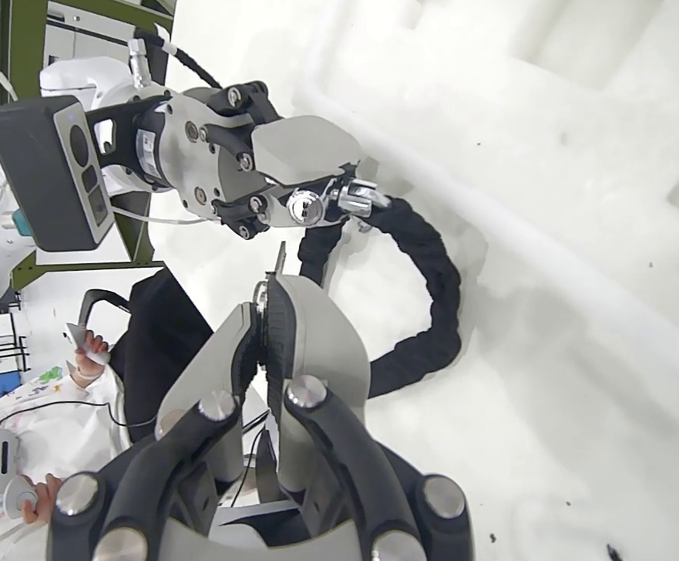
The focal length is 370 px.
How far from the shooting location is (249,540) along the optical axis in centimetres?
45.9

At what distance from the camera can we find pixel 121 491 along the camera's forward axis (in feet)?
0.198

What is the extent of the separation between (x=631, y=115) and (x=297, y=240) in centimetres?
25.9

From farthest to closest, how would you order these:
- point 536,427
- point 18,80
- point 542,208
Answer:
point 18,80 > point 536,427 > point 542,208

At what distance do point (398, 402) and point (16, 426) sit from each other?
37.06 inches

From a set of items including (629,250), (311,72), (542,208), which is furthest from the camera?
(311,72)

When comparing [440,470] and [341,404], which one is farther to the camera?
[440,470]

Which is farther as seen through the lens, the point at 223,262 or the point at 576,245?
the point at 223,262

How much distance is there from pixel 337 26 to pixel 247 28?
17.3 cm

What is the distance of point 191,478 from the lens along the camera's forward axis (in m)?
0.071

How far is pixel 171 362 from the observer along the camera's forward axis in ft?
2.164

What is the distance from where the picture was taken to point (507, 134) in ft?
0.674

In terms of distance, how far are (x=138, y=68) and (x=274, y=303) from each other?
0.743 ft

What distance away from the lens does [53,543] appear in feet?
0.172

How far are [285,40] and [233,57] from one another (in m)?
0.089

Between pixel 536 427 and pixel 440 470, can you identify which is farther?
pixel 440 470

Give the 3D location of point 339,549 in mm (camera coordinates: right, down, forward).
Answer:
(0, 45, 59)

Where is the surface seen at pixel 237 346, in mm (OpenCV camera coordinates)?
(-30, 19, 102)

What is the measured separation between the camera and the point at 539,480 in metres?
0.241

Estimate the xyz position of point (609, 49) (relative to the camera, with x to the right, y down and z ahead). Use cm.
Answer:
(12.3, -10.5, 18.4)

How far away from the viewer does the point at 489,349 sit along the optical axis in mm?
256

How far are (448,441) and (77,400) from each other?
0.887m

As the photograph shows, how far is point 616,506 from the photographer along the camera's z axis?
8.39 inches
